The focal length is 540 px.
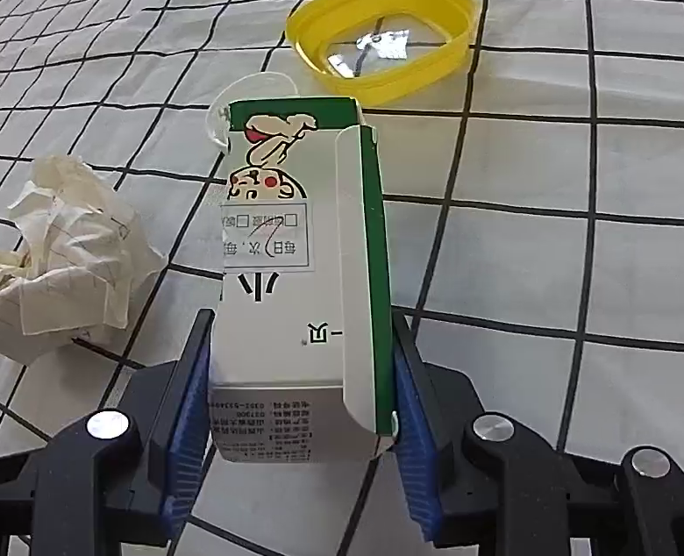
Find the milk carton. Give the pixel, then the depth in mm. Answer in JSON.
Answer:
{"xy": [301, 279], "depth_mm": 114}

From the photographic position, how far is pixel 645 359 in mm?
128

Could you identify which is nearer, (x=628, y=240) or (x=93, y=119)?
(x=628, y=240)

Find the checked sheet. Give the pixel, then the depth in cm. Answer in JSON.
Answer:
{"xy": [651, 147], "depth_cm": 15.4}

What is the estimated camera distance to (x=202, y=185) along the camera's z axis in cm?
20.4

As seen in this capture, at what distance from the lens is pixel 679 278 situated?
13.4cm

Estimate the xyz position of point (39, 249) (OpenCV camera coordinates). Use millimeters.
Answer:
(-105, -7, 166)

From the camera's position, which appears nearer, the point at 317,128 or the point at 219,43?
the point at 317,128

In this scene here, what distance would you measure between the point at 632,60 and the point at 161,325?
0.198 m

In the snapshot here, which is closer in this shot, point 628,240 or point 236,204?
point 236,204

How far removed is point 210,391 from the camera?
0.333 ft

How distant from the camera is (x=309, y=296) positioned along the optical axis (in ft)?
0.368

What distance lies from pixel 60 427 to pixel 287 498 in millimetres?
89

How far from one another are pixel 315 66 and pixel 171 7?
141 mm

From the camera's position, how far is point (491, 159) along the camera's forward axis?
0.564 ft

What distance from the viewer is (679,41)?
16.8 centimetres

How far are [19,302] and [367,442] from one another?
0.368ft

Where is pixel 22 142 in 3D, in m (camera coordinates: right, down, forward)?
(-0.183, -0.072, 0.262)

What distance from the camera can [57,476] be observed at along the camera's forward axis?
0.066 m
